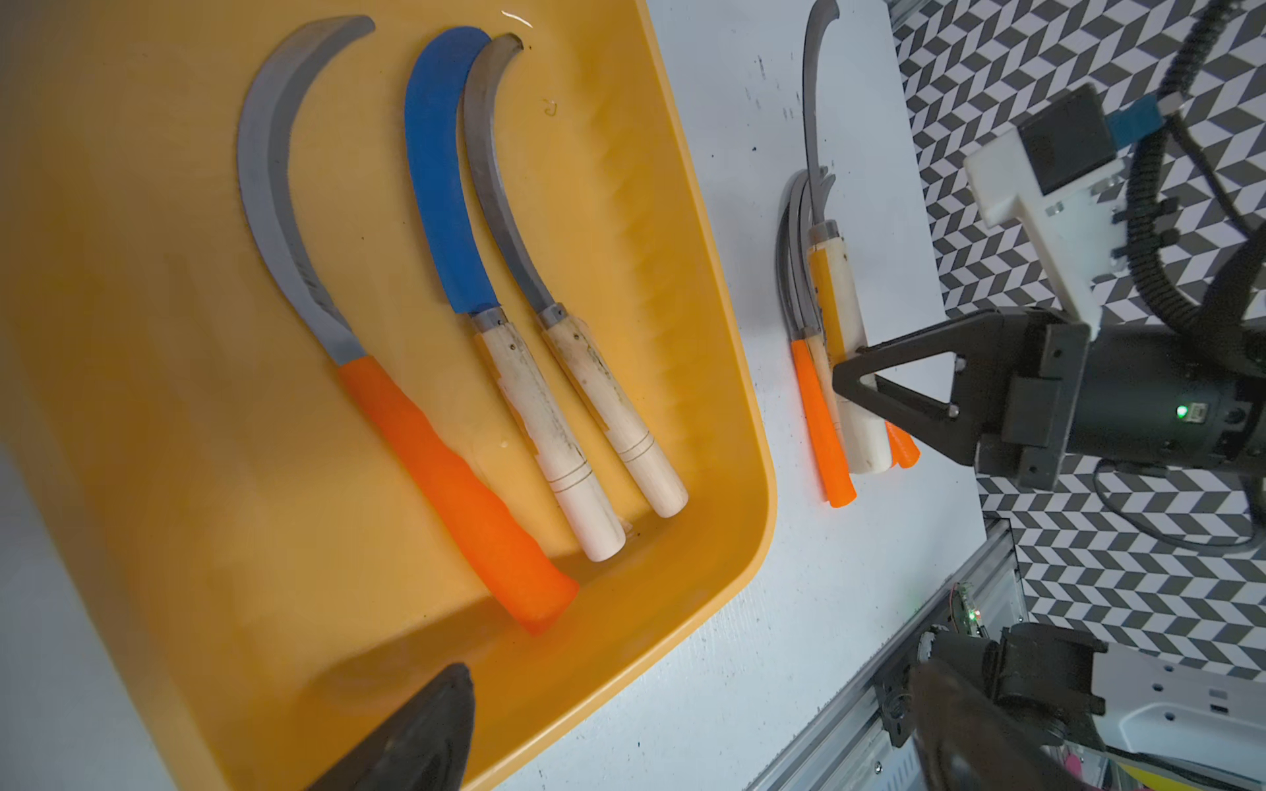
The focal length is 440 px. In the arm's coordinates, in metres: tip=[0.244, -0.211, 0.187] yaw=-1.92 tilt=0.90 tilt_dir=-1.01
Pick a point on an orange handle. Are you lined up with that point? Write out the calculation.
Orange handle: pixel (529, 586)
Going straight down, the gripper lands at: (461, 575)
Error right in the image ~ 0.026 m
Error up in the image ~ -0.003 m
Image right, in the arm's axes = (cos(yaw), sin(yaw)) = (cos(-1.92), sin(-1.92)) = (-0.342, -0.940)
Image up, in the arm's axes = (-sin(yaw), cos(yaw)) = (0.940, -0.342)
Move = error right * image right + error up * image up = 0.026 * (-0.342, -0.940) + (-0.003) * (0.940, -0.342) = (-0.012, -0.023) m
Goal = tip + move = (0.244, -0.211) + (-0.012, -0.023) = (0.232, -0.234) m
Length of the move = sqrt((-0.012)**2 + (-0.023)**2) = 0.026 m
Lined up (within 0.02 m)? 0.026 >= 0.02, so no
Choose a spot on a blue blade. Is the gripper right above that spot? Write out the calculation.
Blue blade: pixel (432, 94)
Going straight down, the gripper lands at: (461, 575)
Error right in the image ~ -0.038 m
Error up in the image ~ 0.221 m
Image right, in the arm's axes = (cos(yaw), sin(yaw)) = (cos(-1.92), sin(-1.92)) = (-0.342, -0.940)
Image up, in the arm's axes = (-sin(yaw), cos(yaw)) = (0.940, -0.342)
Move = error right * image right + error up * image up = -0.038 * (-0.342, -0.940) + 0.221 * (0.940, -0.342) = (0.221, -0.040) m
Goal = tip + move = (0.244, -0.211) + (0.221, -0.040) = (0.465, -0.251) m
Length of the move = sqrt(0.221**2 + (-0.040)**2) = 0.225 m
Lined up (within 0.02 m)? 0.225 >= 0.02, so no
